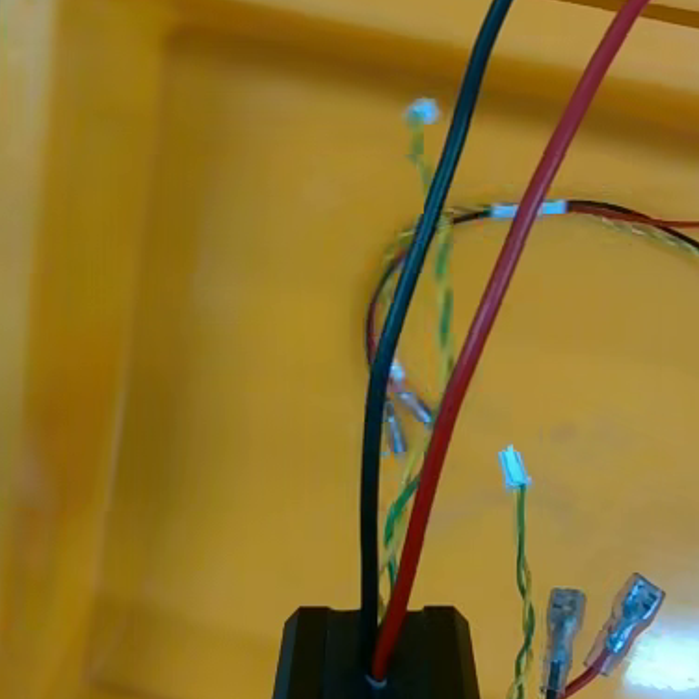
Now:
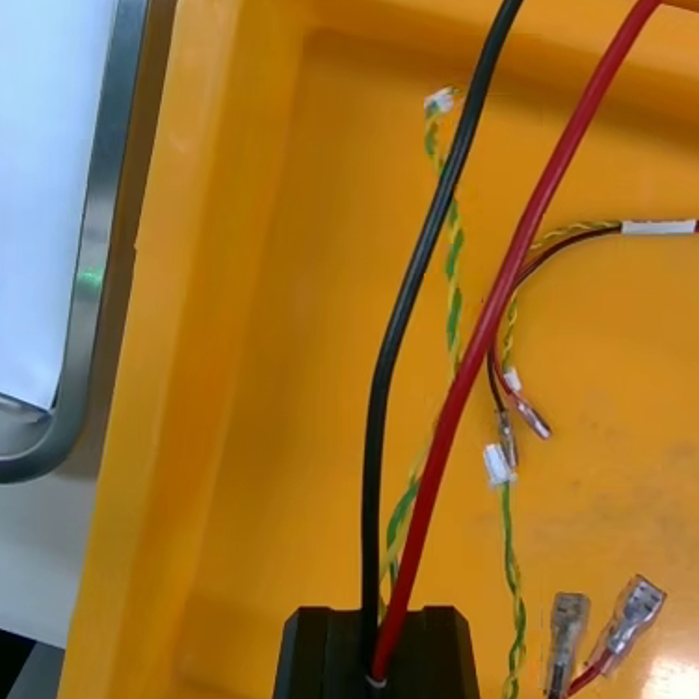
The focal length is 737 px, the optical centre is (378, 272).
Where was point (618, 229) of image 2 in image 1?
[487, 213]
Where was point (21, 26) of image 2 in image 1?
out of view
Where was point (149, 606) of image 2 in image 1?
[39, 611]
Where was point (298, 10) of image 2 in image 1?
[140, 6]
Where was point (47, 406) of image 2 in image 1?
out of view
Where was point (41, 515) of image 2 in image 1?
out of view
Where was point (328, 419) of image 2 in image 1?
[217, 415]
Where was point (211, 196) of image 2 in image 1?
[52, 198]
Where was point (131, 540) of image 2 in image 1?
[1, 546]
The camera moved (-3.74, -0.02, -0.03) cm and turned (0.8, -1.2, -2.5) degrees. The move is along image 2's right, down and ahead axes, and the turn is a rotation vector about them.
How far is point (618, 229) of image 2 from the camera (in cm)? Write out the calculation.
In image 1: (487, 213)
Lens distortion: small
With the camera's turn undone = (487, 213) rotated by (-0.8, 1.2, 2.5) degrees = (505, 228)
Disparity in x = 505 - 618 = -113 px
Pixels from centre = 505 - 378 = 127 px
Depth = (focal length · move right - pixels from centre · move ahead) / disparity = (737 · (-3.74) - 127 · (-0.03)) / (-113) = (-2756.38 - (-3.81)) / (-113) = -2752.57 / (-113) = 24.4 cm
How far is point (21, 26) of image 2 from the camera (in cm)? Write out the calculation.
In image 1: out of view, so can't triangulate
Depth by eye ≈ 25.6 cm
